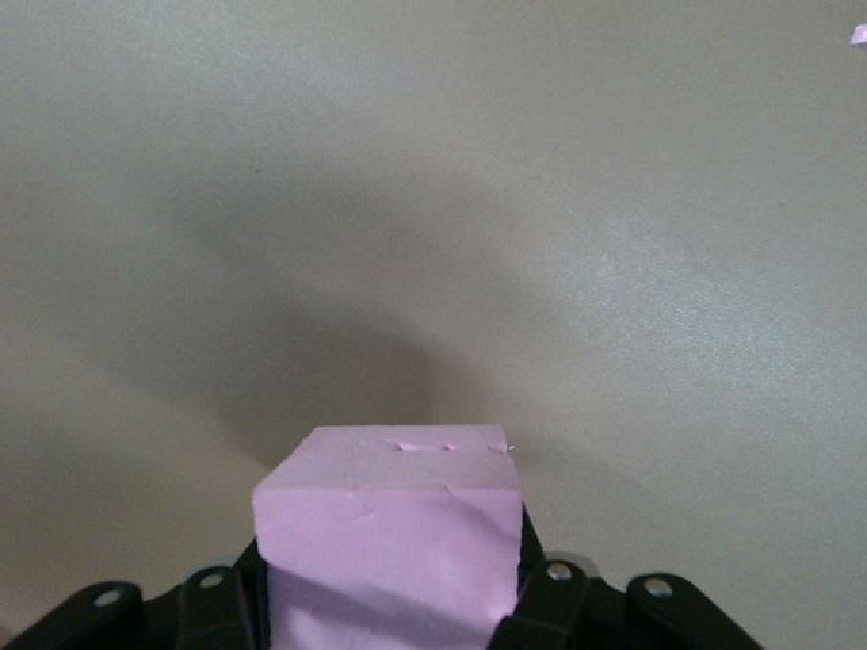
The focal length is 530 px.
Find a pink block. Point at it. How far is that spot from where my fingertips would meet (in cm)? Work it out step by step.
Where the fingertips would meet: at (402, 517), depth ≈ 16.4 cm
Pink block: at (389, 524), depth ≈ 11.8 cm
Forward = object depth - fingertip depth = 11.8 - 16.4 = -4.6 cm
Right of the fingertips ≈ 0.0 cm
Down from the fingertips ≈ -1.5 cm
Total distance = √(forward² + right² + down²) = √((-4.6)² + 0.0² + (-1.5)²) = 4.8 cm
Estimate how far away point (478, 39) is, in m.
0.202
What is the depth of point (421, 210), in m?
0.214
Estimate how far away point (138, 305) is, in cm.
23.3
